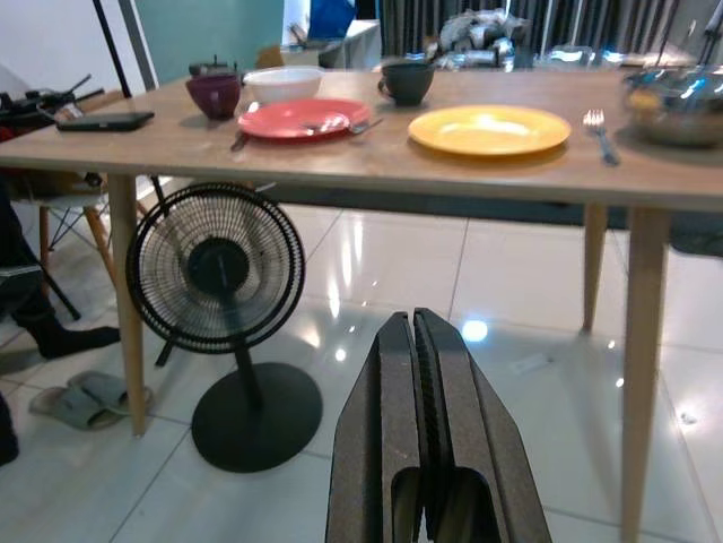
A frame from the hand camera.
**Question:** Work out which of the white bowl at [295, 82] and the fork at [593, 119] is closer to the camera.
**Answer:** the fork

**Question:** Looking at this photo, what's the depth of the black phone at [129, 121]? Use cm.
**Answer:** roughly 82.1 cm

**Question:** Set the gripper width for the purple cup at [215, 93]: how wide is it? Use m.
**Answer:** roughly 0.078 m

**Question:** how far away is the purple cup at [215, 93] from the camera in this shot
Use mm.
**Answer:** roughly 788 mm

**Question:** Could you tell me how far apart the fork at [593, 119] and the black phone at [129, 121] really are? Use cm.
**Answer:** roughly 77.9 cm

